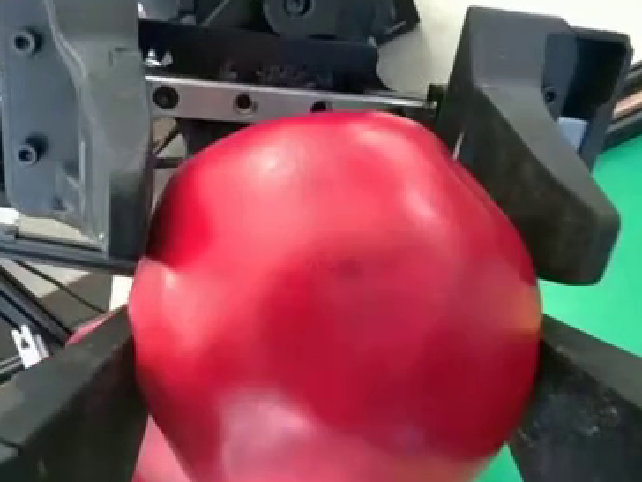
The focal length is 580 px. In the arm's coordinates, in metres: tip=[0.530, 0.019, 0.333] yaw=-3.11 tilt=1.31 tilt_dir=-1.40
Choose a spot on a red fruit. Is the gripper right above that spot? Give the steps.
Red fruit: at (339, 325)
Where the gripper would land: (304, 333)
Gap right in the picture ≈ 0.013 m
Gap up in the picture ≈ -0.022 m
Picture right, in the arm's axes = (cos(yaw), sin(yaw)) = (cos(-3.11), sin(-3.11)) = (-1.000, -0.032)
Picture up, in the arm's axes = (-sin(yaw), cos(yaw)) = (0.032, -1.000)
Move = gap right * picture right + gap up * picture up = 0.013 * (-1.000, -0.032) + (-0.022) * (0.032, -1.000) = (-0.014, 0.022) m
Goal = tip + move = (0.530, 0.019) + (-0.014, 0.022) = (0.516, 0.041) m
Distance to move = sqrt((-0.014)^2 + 0.022^2) = 0.026 m
Lined up (within 0.02 m)? 0.026 >= 0.02, so no
